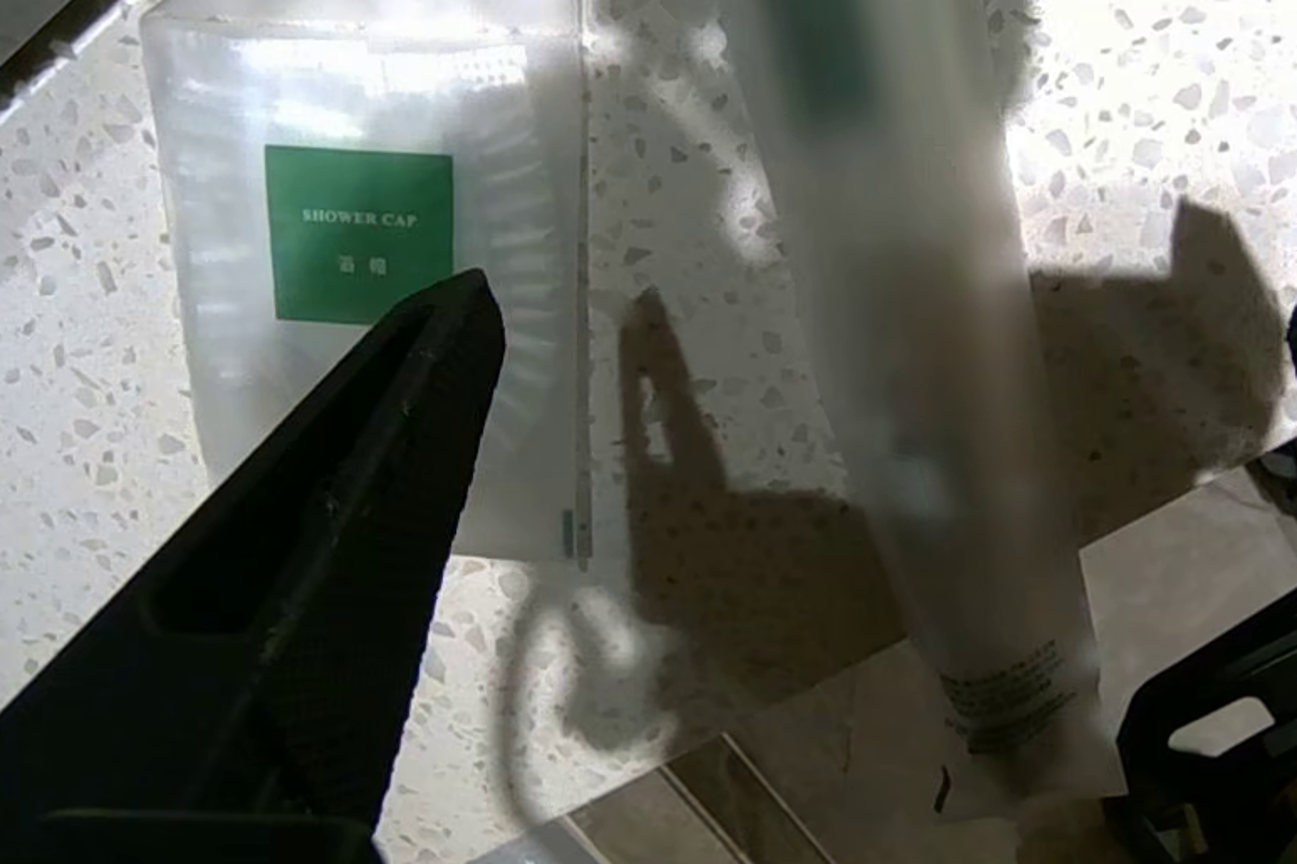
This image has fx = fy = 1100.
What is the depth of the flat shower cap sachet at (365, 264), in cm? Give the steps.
Actual size ≈ 6.5 cm
Edge pixels: (176, 267), (578, 262)
Size in the image = √((578 − 176)² + (267 − 262)²) = 402 px
Distance from the camera = focal length × actual size / size in the image = 1100 × 6.5 / 402 = 17.8 cm
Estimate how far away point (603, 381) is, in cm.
19.0
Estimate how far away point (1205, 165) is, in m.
0.169
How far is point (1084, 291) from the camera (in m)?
0.178
